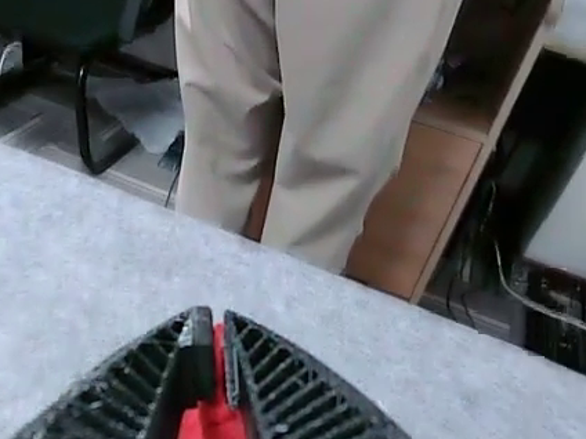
In this image, which is closer: the chair at (51, 17) or the point at (402, 280)? Answer: the point at (402, 280)
Check whether the distance from the camera to the point at (386, 280) exceeds 20 inches. True or false? Answer: true
The point at (412, 261) closer than 28 inches to the lens? True or false? Answer: false
Who's farther from the camera here, the point at (517, 177) or the point at (516, 374)? Answer: the point at (517, 177)
